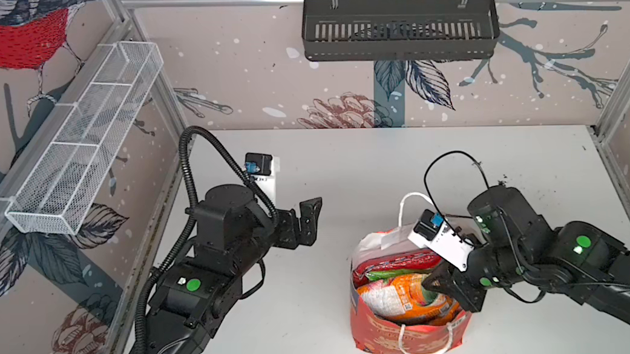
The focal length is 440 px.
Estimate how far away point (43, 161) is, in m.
0.71
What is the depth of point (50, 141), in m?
0.72
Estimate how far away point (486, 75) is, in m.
1.15
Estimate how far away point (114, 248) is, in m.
0.97
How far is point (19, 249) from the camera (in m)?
0.71
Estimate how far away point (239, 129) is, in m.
1.25
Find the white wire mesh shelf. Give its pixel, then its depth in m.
(82, 155), 0.773 m
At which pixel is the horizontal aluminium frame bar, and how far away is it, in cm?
(405, 1), 93.2 cm
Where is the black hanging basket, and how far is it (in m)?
(381, 28), 1.077 m
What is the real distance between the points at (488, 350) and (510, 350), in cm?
4.2
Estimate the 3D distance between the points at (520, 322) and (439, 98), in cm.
60.6
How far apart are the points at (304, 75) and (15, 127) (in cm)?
61.9
